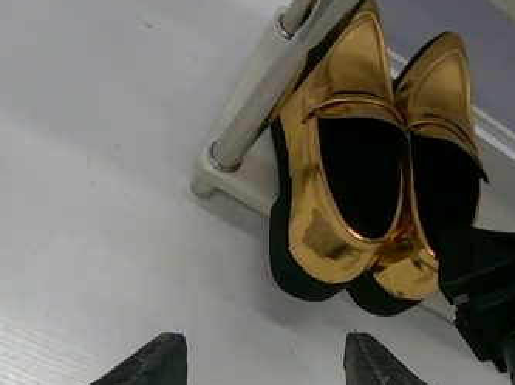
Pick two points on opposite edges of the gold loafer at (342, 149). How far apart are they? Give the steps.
Actual size ≈ 10.5 cm
Edges: (275, 149), (404, 150)
Size in the image = √((404 - 275)² + (150 - 149)²) = 129 px
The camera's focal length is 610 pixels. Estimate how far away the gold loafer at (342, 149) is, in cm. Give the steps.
Distance from the camera = focal length · actual size / size in the image = 610 · 10.5 / 129 = 49.7 cm
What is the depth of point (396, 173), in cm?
45.7
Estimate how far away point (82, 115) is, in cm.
52.9
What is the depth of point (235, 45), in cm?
61.2
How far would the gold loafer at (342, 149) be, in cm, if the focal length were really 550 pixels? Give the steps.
Distance from the camera = focal length · actual size / size in the image = 550 · 10.5 / 129 = 44.8 cm
